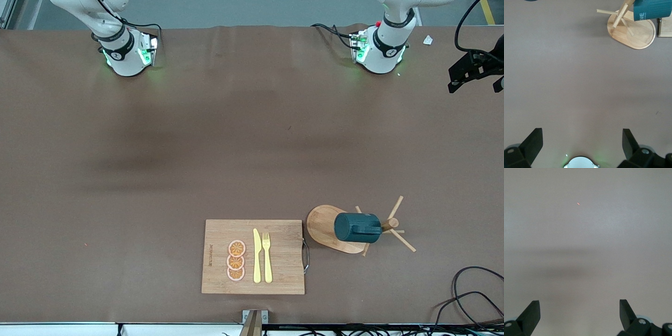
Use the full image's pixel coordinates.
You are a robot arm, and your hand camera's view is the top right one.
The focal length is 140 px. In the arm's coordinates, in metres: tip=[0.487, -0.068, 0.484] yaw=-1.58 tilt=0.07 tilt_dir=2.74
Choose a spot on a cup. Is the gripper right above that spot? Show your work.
Cup: at (652, 9)
Where the gripper would land: (591, 83)
Error right in the image ≈ 0.173 m
Error up in the image ≈ 0.231 m
Image right, in the arm's axes = (cos(yaw), sin(yaw)) = (cos(-1.58), sin(-1.58)) = (-0.009, -1.000)
Image up, in the arm's axes = (-sin(yaw), cos(yaw)) = (1.000, -0.009)
Move = error right × image right + error up × image up = 0.173 × (-0.009, -1.000) + 0.231 × (1.000, -0.009) = (0.229, -0.175) m
Target = tip + move = (0.487, -0.068) + (0.229, -0.175) = (0.716, -0.243) m
Distance to move = √(0.229² + (-0.175)²) = 0.288 m
Lined up (within 0.02 m)? 0.288 ≥ 0.02, so no
